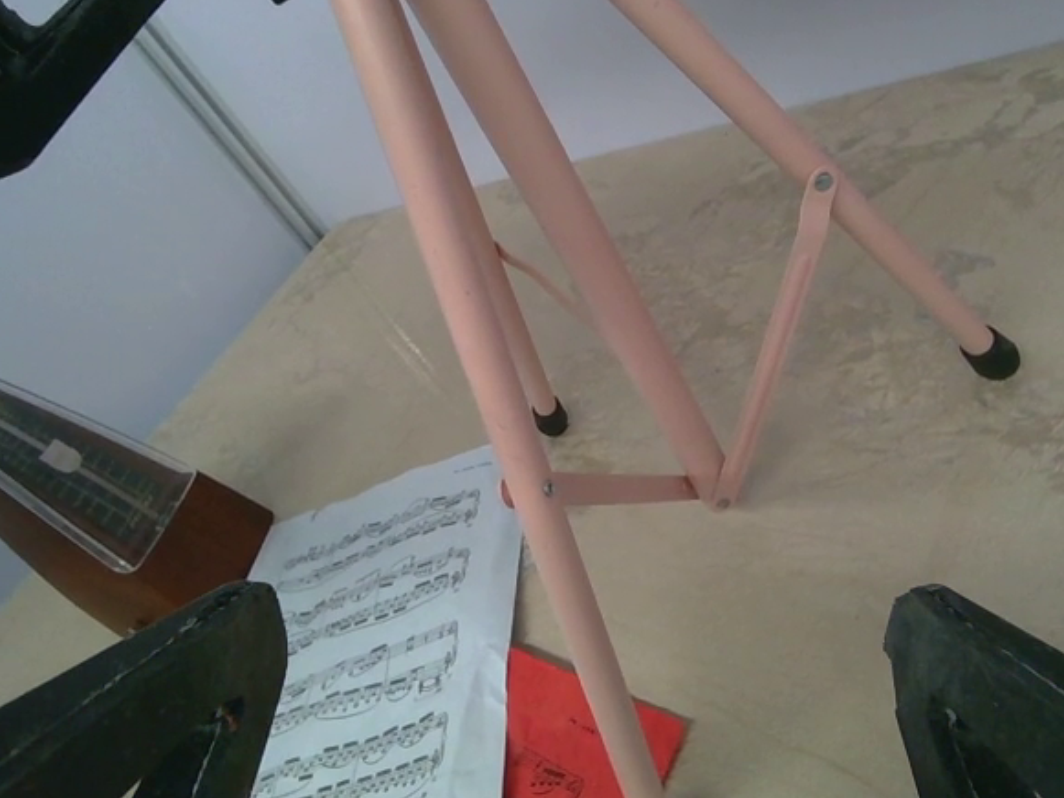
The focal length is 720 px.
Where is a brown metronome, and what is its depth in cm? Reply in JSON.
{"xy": [130, 531], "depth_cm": 43.6}
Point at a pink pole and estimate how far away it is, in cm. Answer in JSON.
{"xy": [407, 114], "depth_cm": 16.3}
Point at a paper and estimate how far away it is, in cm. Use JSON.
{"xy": [394, 577], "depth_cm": 41.0}
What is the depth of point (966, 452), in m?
0.311
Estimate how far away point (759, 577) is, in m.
0.315
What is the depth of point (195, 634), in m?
0.077
